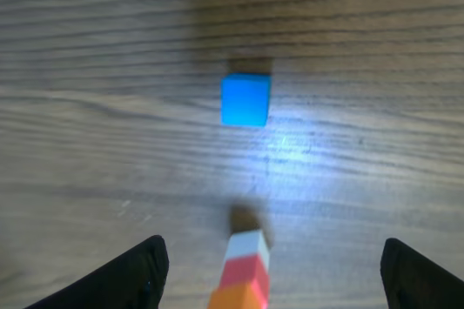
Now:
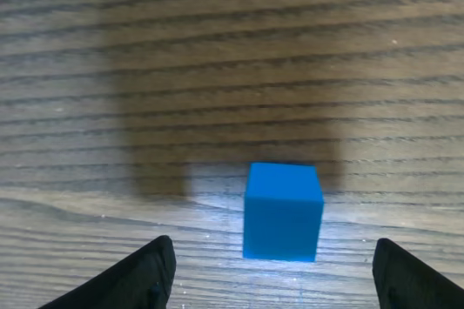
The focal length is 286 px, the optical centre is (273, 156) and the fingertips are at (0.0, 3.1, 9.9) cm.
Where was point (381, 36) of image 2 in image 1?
out of view
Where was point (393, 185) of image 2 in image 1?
[322, 90]
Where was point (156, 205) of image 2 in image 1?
[171, 106]
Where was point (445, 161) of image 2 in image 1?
[355, 73]
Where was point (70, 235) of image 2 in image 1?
[115, 128]
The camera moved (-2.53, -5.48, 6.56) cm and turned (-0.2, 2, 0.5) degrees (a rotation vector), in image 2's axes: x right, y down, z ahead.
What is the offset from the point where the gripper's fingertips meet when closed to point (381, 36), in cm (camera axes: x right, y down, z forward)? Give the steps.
Same point in image 1: out of view, so can't triangulate
Depth by eye ≈ 9.9 cm
Right of the camera = (x - centre x) * depth / focal length = (381 - 273) * 9.9 / 286 = 3.7 cm
Down from the camera = (y - centre y) * depth / focal length = (36 - 156) * 9.9 / 286 = -4.2 cm
From the fingertips = (right, down, depth) - fingertips = (3.7, -4.2, 9.9) - (0.0, 3.1, 9.9) = (3.7, -7.3, 0.0) cm
Between the fingers? no
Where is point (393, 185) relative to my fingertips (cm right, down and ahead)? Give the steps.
Same point in image 1: (322, 90)
Lens distortion: small
With the camera's turn undone = (322, 90) rotated by (0.2, -2, -0.5) degrees = (311, 89)
Parallax in y = 89 - 185 = -96 px
Pixels from centre = 89 - 156 = -67 px
Depth = (focal length * move down - pixels from centre * move ahead) / parallax = (286 * (-5.48) - (-67) * 6.56) / (-96) = (-1567.28 - (-439.52)) / (-96) = -1127.76 / (-96) = 11.7 cm
Right of the camera = (x - centre x) * depth / focal length = (393 - 273) * 11.7 / 286 = 4.9 cm
Down from the camera = (y - centre y) * depth / focal length = (185 - 156) * 11.7 / 286 = 1.2 cm
From the fingertips = (right, down, depth) - fingertips = (4.9, 1.2, 11.7) - (0.0, 3.1, 9.9) = (4.9, -1.9, 1.8) cm
Between the fingers? no
